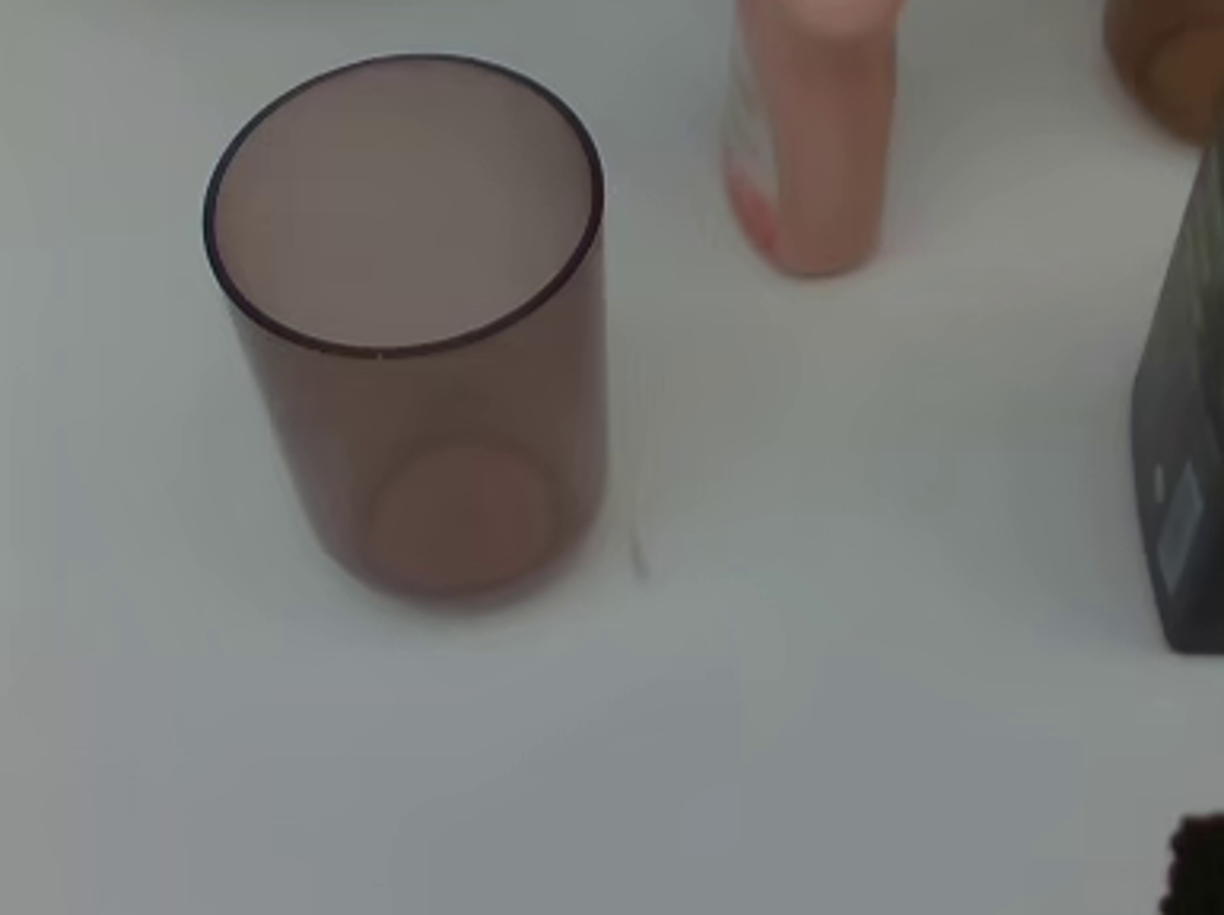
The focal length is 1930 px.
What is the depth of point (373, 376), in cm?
32.7
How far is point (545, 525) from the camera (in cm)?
39.2
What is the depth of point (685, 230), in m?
0.468
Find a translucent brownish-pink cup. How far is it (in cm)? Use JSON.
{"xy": [405, 208], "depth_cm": 38.2}
